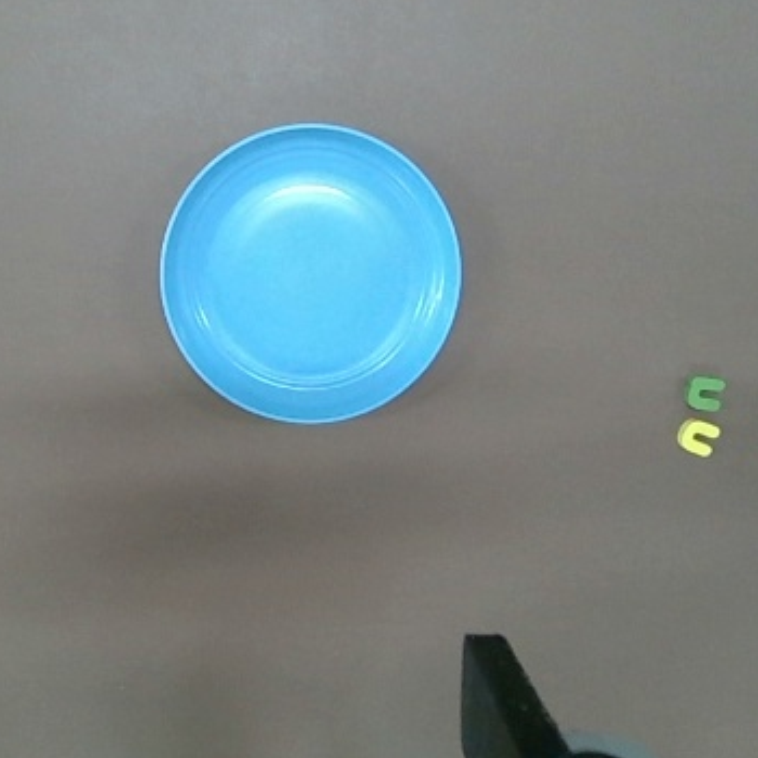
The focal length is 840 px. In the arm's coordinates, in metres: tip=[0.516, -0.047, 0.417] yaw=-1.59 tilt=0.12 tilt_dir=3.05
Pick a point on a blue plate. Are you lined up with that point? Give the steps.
Blue plate: at (310, 273)
Spot straight below the gripper: (260, 302)
Gap right in the image: about 0.035 m
Gap up in the image: about 0.018 m
Image right, in the arm's axes = (cos(yaw), sin(yaw)) = (cos(-1.59), sin(-1.59)) = (-0.019, -1.000)
Image up, in the arm's axes = (-sin(yaw), cos(yaw)) = (1.000, -0.019)
Move = gap right * image right + gap up * image up = 0.035 * (-0.019, -1.000) + 0.018 * (1.000, -0.019) = (0.017, -0.035) m
New position = tip + move = (0.516, -0.047) + (0.017, -0.035) = (0.533, -0.082) m
Distance to move = sqrt(0.017^2 + (-0.035)^2) = 0.039 m
Lined up (within 0.02 m)? 0.039 >= 0.02, so no
